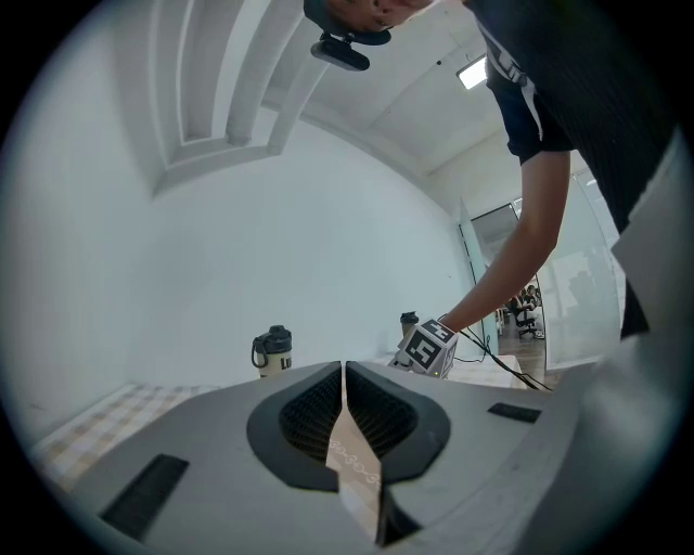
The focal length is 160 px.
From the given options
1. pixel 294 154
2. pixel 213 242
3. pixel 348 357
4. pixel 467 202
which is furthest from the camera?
pixel 467 202

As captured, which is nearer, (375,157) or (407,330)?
(407,330)

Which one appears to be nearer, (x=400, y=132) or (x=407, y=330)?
(x=407, y=330)

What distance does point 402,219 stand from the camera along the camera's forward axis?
1330mm

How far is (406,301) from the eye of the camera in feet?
3.568

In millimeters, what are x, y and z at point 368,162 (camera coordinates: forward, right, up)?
(1268, 183, 1021)

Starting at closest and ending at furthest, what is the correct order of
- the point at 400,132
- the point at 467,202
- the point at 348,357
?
1. the point at 348,357
2. the point at 400,132
3. the point at 467,202

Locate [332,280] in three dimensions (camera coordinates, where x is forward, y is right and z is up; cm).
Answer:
(78.5, -7.3, -1.5)

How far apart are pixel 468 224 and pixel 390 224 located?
1.469 m

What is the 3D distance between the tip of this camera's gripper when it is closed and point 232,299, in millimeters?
588

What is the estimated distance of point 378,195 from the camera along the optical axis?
1.208m

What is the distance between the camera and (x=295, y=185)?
2.550 ft

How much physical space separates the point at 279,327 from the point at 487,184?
3080mm

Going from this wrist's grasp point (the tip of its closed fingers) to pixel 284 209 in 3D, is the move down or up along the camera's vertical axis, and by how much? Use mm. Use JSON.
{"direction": "up", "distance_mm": 373}

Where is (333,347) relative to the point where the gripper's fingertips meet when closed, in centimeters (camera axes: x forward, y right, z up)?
(59.3, -7.1, -26.5)

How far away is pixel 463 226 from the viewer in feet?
6.822

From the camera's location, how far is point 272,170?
0.716 metres

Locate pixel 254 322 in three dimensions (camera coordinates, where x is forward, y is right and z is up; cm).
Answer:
(54.5, -34.3, -16.8)

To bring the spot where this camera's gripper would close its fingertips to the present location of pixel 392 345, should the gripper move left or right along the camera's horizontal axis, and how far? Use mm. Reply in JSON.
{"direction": "right", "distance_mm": 259}

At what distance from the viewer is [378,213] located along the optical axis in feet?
3.748

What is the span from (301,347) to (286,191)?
0.740 m

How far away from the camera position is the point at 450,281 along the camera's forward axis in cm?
164.8

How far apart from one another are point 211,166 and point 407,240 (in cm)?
135.2

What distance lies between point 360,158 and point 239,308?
4.631 ft

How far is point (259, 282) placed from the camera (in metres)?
0.589

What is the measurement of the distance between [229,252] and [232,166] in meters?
0.444

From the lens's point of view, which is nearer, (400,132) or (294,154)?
(294,154)
